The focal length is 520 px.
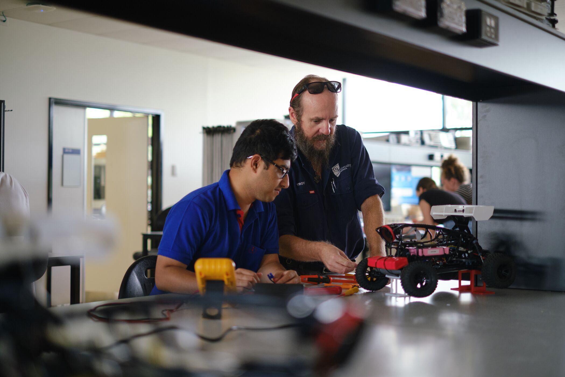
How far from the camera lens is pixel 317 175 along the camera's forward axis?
1.99 metres

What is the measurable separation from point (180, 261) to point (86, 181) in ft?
15.8

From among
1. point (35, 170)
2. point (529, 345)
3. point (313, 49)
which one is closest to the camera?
point (529, 345)

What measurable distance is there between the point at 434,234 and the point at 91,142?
5.46 metres

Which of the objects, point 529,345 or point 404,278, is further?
point 404,278

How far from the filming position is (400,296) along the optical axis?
1.35 meters

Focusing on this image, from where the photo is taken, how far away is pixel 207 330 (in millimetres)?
887

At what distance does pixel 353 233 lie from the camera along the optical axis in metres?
2.05

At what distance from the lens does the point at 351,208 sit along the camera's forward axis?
202cm

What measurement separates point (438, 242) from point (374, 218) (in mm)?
499

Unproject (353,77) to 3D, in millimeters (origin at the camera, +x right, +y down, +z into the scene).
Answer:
(1048, -1621, 7605)

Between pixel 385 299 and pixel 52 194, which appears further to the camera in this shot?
pixel 52 194

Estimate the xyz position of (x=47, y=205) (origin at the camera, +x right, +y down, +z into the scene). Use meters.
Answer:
(-2.30, 0.16, 5.07)

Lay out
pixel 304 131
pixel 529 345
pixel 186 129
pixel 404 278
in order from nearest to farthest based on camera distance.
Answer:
pixel 529 345
pixel 404 278
pixel 304 131
pixel 186 129

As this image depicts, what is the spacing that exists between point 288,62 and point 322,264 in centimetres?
515

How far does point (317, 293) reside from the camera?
1.35m

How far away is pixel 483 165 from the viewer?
5.79 feet

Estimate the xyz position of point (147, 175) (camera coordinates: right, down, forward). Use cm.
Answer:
(-162, -16, 621)

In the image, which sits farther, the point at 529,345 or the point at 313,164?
the point at 313,164

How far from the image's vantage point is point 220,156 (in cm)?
631

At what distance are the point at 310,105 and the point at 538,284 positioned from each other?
0.96 m

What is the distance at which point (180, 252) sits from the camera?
1.48m

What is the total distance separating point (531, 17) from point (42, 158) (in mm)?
4899
